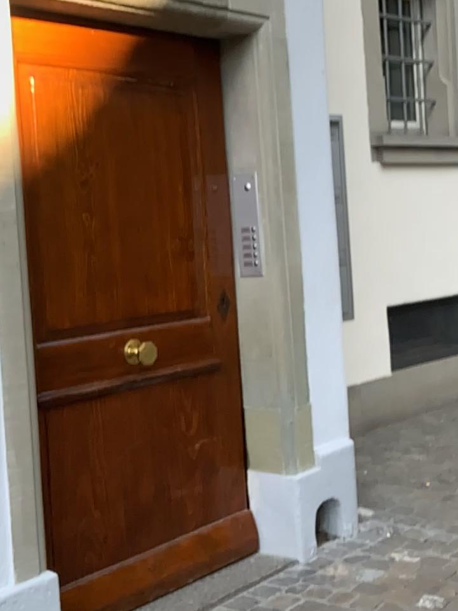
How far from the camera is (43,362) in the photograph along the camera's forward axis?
3.04 metres

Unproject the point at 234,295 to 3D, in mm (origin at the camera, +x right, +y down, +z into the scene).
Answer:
(18, -35, 3552)

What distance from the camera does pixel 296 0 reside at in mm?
3424

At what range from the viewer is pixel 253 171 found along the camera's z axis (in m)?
3.49

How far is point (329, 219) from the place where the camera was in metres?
3.80

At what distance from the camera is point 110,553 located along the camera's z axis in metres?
3.20

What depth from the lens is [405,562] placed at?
331cm

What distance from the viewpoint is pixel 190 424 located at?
347 centimetres

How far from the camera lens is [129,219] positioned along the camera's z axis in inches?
128

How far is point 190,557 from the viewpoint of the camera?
3394 millimetres

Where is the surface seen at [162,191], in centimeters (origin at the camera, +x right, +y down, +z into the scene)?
(-22, -38, 337)
